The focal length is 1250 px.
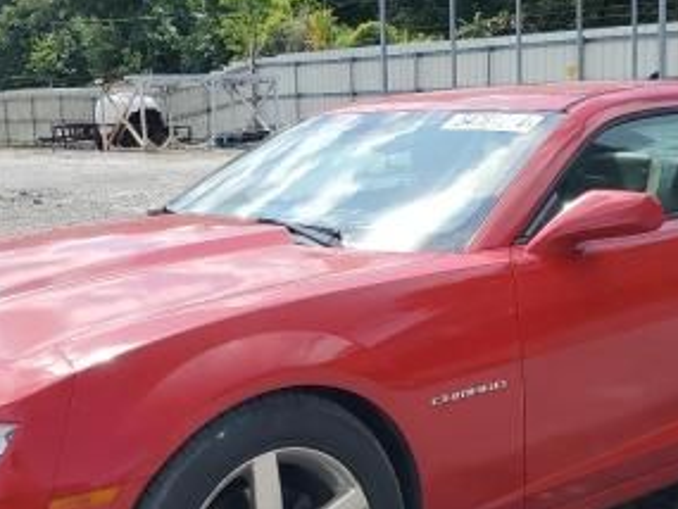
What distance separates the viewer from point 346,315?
306 cm

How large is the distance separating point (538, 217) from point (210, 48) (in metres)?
67.8

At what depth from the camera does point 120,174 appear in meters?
24.0

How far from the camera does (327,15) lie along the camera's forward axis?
167 ft

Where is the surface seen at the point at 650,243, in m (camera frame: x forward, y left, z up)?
(3.77, -0.94, 0.03)

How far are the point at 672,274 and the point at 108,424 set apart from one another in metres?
1.93

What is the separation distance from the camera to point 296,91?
37.3m

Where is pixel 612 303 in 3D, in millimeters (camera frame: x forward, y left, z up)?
(3601, -792, -142)

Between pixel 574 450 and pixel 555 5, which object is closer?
pixel 574 450

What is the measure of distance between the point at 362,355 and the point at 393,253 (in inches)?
19.1

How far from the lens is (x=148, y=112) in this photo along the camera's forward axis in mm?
38836

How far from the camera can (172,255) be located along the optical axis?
3482mm

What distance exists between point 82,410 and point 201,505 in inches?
13.9

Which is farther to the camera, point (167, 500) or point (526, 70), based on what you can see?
point (526, 70)

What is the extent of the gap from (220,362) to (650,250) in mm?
1558

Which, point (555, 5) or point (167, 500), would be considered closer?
point (167, 500)

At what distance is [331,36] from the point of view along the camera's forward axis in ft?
165

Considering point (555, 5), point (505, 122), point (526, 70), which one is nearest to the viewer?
point (505, 122)

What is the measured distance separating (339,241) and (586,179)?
79 cm

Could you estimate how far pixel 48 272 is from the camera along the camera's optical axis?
3.40 meters

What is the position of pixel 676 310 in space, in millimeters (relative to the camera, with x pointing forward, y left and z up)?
(3791, -1030, -171)

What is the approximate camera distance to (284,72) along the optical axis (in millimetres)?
37546

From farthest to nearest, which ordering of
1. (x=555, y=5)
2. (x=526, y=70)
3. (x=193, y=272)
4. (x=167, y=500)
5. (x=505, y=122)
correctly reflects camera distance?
(x=555, y=5), (x=526, y=70), (x=505, y=122), (x=193, y=272), (x=167, y=500)
